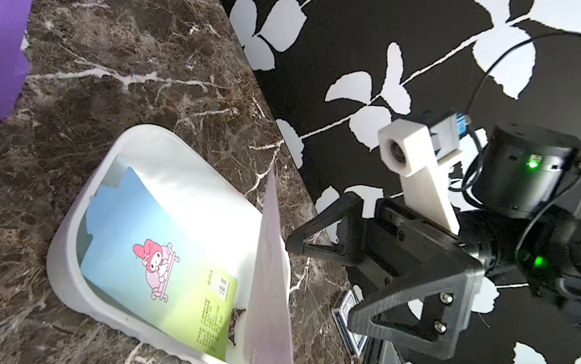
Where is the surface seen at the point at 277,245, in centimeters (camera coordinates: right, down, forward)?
(-0.5, 2.0, 11.7)

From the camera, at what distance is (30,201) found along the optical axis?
10.78 inches

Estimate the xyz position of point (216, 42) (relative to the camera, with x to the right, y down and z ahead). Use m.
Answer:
(-0.120, -0.208, 0.563)

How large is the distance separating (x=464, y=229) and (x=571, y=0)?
425 millimetres

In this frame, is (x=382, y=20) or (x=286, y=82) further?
(x=286, y=82)

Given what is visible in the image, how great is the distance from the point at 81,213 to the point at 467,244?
0.892ft

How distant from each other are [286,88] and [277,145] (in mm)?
139

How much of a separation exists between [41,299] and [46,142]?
0.126 m

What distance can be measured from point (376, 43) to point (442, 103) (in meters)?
0.149

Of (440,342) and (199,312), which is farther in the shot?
(199,312)

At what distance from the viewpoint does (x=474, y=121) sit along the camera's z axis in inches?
23.35

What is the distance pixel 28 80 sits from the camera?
0.992 ft

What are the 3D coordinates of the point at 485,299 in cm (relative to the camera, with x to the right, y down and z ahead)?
(38.7, 22.0, 68.4)

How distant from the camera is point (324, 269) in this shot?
62.8cm

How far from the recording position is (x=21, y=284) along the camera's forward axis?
0.820 ft

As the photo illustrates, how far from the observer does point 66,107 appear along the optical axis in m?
0.324

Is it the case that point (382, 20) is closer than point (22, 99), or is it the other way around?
point (22, 99)

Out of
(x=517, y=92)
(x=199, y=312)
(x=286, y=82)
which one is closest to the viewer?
(x=199, y=312)

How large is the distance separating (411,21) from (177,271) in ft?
1.685

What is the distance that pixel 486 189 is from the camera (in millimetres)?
290

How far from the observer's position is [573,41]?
510 millimetres

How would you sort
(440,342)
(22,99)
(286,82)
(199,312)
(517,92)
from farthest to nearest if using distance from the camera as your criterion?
(286,82)
(517,92)
(199,312)
(22,99)
(440,342)

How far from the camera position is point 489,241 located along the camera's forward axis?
11.28 inches
